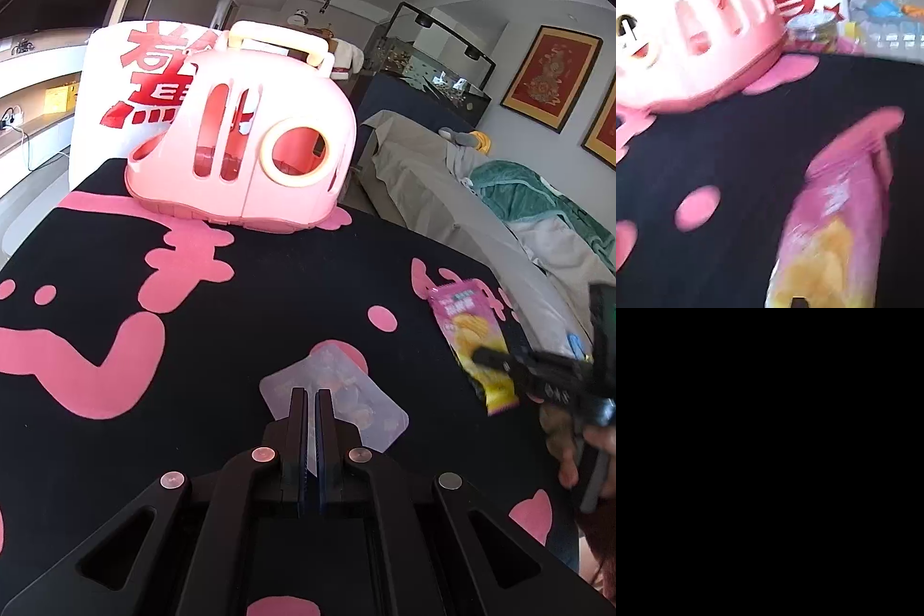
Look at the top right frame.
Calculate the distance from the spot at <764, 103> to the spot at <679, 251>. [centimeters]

13.1 cm

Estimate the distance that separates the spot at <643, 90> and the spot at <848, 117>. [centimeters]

18.0 cm

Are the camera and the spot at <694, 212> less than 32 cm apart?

yes

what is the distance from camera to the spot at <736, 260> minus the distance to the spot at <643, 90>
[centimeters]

-12.3 cm

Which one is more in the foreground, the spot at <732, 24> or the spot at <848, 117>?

the spot at <848, 117>

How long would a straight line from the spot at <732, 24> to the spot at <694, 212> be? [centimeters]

14.6 cm

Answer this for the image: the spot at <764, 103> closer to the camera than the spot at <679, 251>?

no

